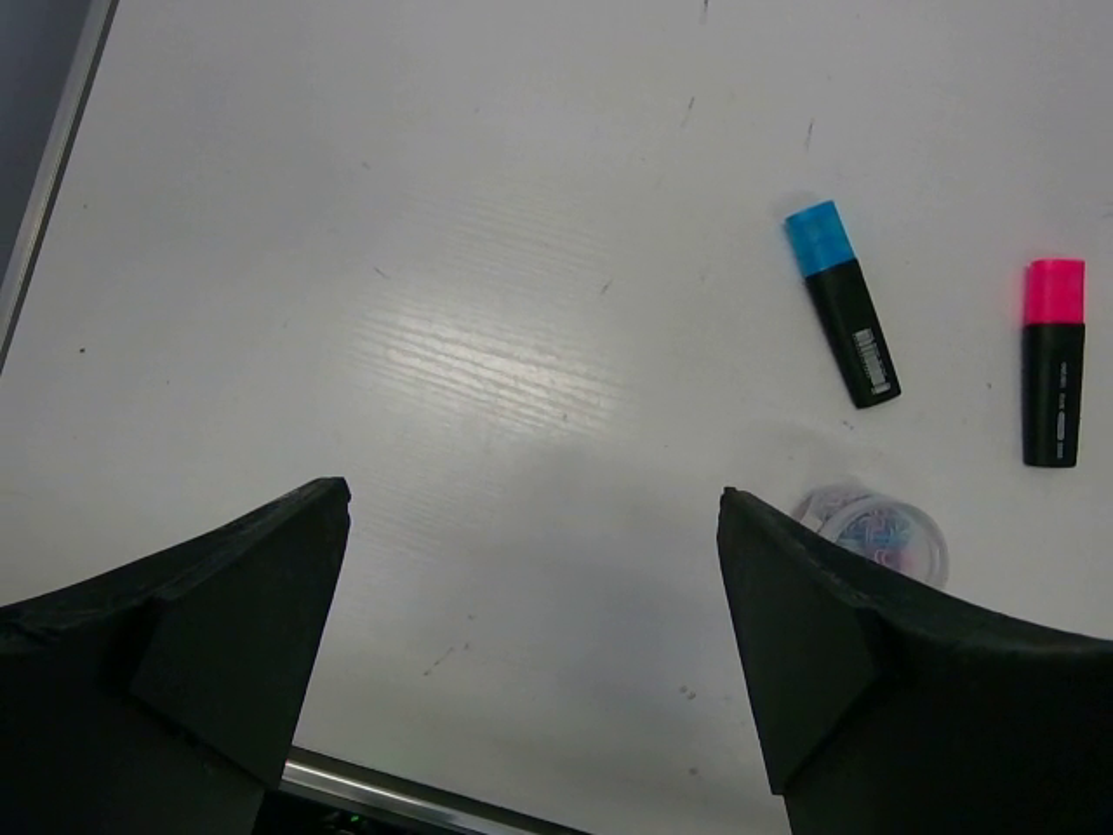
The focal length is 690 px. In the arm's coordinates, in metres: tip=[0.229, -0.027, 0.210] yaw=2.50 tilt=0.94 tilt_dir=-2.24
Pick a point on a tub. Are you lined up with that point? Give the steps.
Tub: pixel (877, 527)
Spot straight below the gripper: (533, 478)
Error right in the picture ≈ 0.155 m
Error up in the picture ≈ -0.020 m
Picture right, in the arm's axes = (cos(yaw), sin(yaw)) = (cos(2.50), sin(2.50)) = (-0.801, 0.598)
Picture up, in the arm's axes = (-sin(yaw), cos(yaw)) = (-0.598, -0.801)
Move = error right × picture right + error up × picture up = 0.155 × (-0.801, 0.598) + (-0.020) × (-0.598, -0.801) = (-0.112, 0.109) m
New position = tip + move = (0.229, -0.027) + (-0.112, 0.109) = (0.117, 0.082) m
Distance to move = √((-0.112)² + 0.109²) = 0.156 m
Lined up (within 0.02 m)? 0.156 ≥ 0.02, so no
